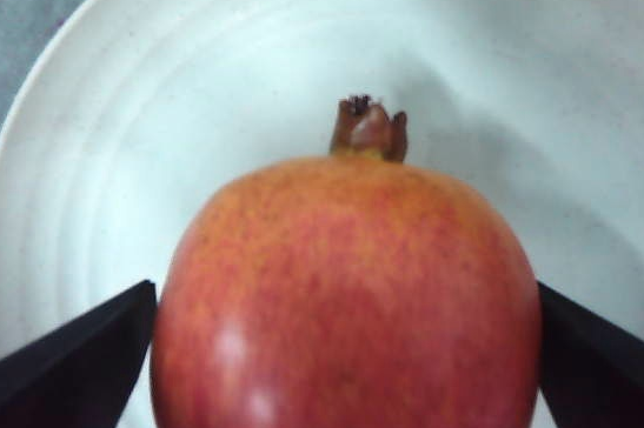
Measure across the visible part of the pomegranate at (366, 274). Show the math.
Real size ≈ 6.5 cm
Edges: (168, 274), (532, 274)
Size in pixels = 532 - 168 = 364 px
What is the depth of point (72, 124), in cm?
14.3
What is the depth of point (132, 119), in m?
0.149
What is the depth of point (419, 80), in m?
0.143
